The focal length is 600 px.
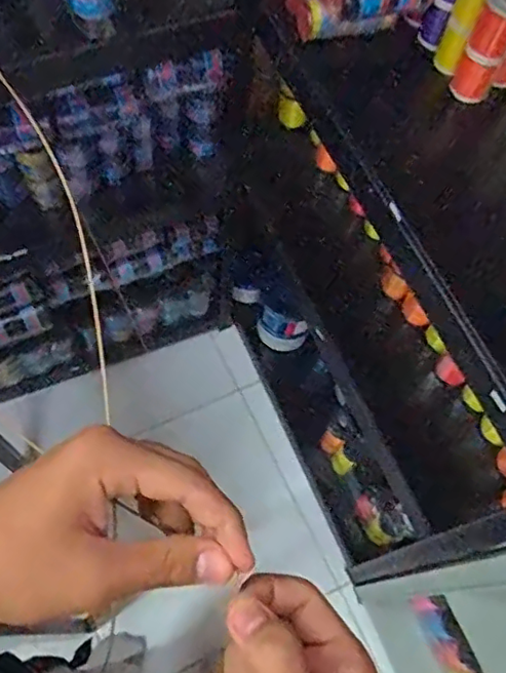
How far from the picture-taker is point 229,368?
1.506m

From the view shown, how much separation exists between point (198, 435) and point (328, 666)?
1.246 meters

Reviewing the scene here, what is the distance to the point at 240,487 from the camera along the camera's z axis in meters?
1.492

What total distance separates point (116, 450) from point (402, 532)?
1013 millimetres

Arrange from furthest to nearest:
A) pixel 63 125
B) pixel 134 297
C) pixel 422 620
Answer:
pixel 134 297
pixel 422 620
pixel 63 125

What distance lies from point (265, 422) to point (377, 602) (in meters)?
0.472

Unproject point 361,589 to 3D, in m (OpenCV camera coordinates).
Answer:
(0.231, 0.540, 1.287)

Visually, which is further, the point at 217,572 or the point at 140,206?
the point at 140,206

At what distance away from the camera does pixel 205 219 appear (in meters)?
1.242

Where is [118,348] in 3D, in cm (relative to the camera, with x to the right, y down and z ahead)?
(-32.3, 2.9, 143.9)

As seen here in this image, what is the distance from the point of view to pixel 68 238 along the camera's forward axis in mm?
1078

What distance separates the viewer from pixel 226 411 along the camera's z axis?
1.508 meters

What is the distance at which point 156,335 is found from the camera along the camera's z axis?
145.7 centimetres

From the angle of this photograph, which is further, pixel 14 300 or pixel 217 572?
pixel 14 300

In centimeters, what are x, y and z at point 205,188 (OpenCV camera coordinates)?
(-9.2, -28.4, 116.5)

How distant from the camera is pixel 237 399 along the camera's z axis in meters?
1.503

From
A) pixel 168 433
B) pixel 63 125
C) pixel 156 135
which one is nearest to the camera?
pixel 63 125

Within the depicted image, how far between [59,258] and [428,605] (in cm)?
96.7

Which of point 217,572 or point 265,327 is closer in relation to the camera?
point 217,572

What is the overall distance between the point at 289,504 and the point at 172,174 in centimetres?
81.4

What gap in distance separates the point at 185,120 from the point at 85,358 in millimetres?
631

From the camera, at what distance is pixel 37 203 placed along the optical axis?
38.90 inches

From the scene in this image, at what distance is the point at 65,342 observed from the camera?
52.32 inches
